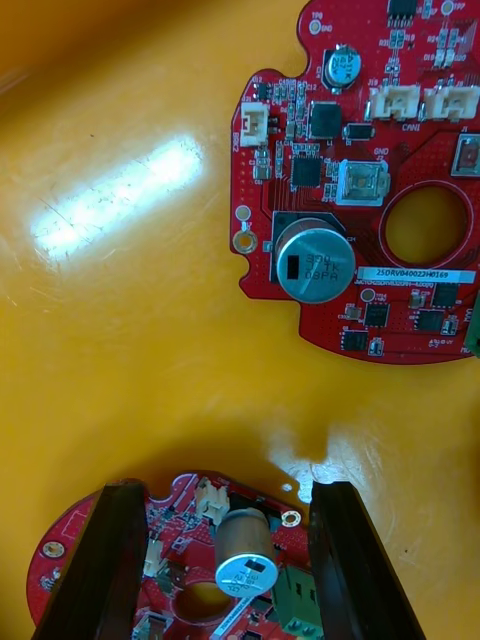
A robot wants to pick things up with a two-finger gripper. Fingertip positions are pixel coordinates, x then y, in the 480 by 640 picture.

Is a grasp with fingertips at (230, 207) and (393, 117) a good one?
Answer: No

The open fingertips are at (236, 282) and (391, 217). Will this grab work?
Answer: Yes

